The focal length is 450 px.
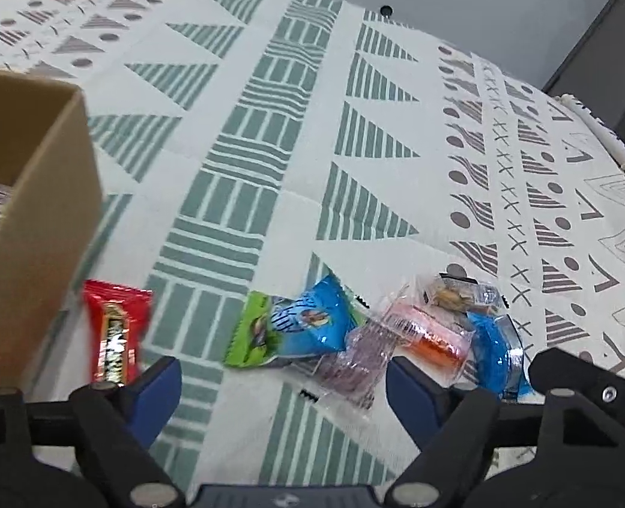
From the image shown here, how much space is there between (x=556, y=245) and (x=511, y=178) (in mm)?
76

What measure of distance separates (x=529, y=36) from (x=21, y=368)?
1624mm

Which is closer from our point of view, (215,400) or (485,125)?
(215,400)

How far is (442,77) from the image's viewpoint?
0.439m

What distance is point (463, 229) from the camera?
32.1cm

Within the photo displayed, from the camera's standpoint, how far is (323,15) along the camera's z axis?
441mm

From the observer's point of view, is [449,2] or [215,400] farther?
[449,2]

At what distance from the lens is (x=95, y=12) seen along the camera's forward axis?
1.143 ft

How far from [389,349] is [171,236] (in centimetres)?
13.5

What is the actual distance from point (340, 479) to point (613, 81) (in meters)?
1.383

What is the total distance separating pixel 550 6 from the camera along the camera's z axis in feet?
3.801

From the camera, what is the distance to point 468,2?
123.4cm

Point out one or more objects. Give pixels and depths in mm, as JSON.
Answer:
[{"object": "patterned cloth", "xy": [265, 110], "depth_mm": 327}, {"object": "red packet", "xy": [115, 331], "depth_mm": 187}]

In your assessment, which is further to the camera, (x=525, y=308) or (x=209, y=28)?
(x=209, y=28)

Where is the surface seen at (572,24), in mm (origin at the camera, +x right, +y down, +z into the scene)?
(898, -776, 1184)

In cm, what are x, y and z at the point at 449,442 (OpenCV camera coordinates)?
(2.5, 3.4, 7.4)

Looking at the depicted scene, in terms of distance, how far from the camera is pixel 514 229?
341mm

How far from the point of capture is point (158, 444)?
179 millimetres
